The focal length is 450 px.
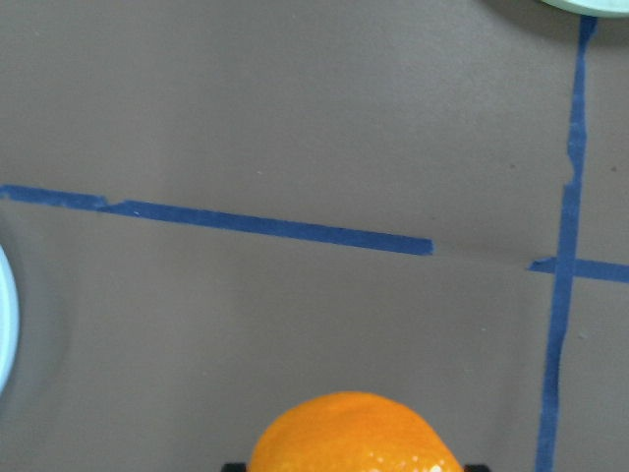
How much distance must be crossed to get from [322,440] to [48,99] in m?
0.266

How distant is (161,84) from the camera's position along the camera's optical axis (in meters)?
0.279

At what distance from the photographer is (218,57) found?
10.90 inches

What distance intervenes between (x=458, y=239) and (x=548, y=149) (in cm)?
7.2

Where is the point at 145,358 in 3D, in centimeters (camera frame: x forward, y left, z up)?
(26.9, 10.0, -7.3)

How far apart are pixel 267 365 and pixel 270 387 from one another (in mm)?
13

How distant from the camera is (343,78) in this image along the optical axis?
270mm

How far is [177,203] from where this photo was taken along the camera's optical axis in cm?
27.3

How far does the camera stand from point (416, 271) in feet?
0.850

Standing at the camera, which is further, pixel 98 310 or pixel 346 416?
pixel 98 310

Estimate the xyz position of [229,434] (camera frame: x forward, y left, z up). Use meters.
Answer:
(0.262, 0.050, -0.115)

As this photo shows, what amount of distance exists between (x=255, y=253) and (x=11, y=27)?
0.709 ft

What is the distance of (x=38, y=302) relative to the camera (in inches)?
10.87

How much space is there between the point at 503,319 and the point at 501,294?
0.014 m

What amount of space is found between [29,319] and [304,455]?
0.218m

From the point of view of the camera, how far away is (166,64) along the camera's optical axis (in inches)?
11.00

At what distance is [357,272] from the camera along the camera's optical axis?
262 millimetres

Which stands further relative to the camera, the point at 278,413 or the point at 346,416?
the point at 278,413

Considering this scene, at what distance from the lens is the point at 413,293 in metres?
0.258

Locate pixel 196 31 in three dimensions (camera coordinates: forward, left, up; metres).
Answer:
(0.279, 0.074, 0.124)
